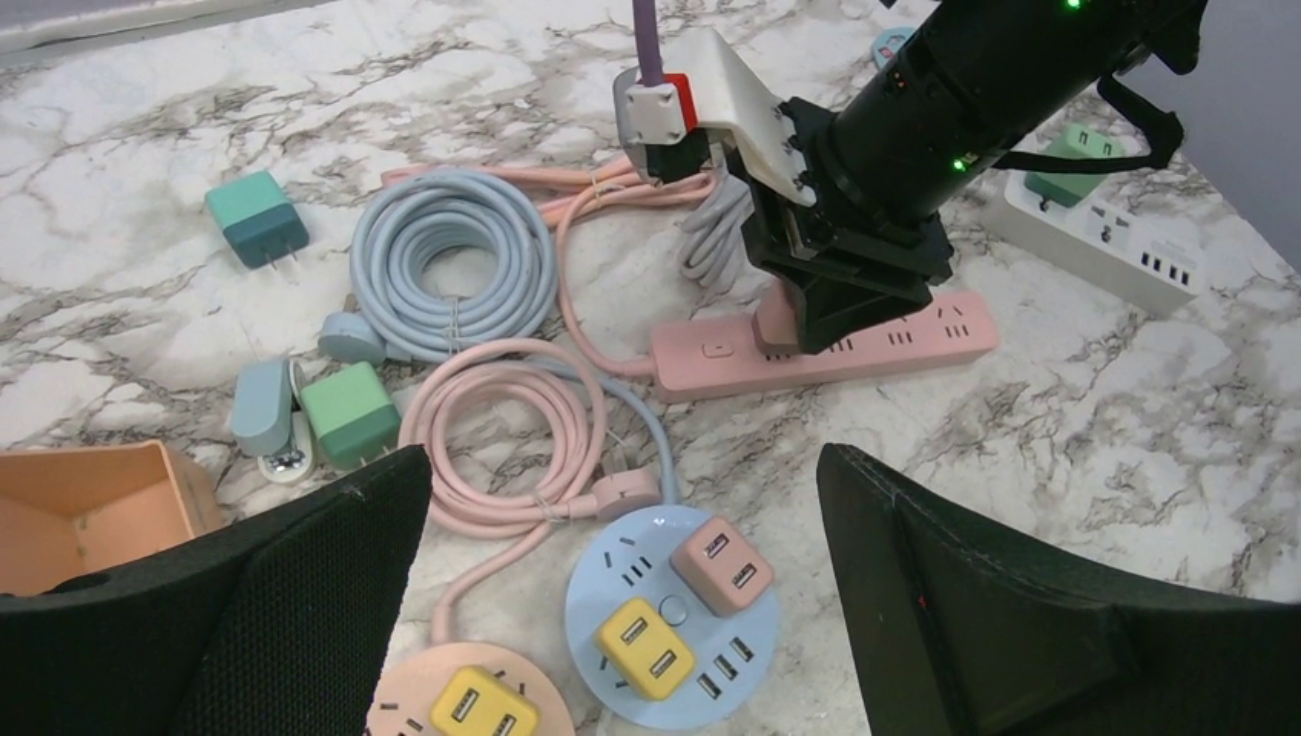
What is the maximum extent of the yellow plug @ (638, 643)? In cm, please. Round it. Answer: 4 cm
From this photo, how wide is the teal plug @ (250, 207)? In cm, please. Round it. Answer: 4 cm
Which is the more distant of the pink power strip and the round blue socket @ (625, 571)? Answer: the pink power strip
The yellow plug @ (638, 643) width? In cm, please. Round it. Answer: 3 cm
How far into the scene is the teal plug @ (250, 207), counting from the camera? In cm, please. Round it. Answer: 39 cm
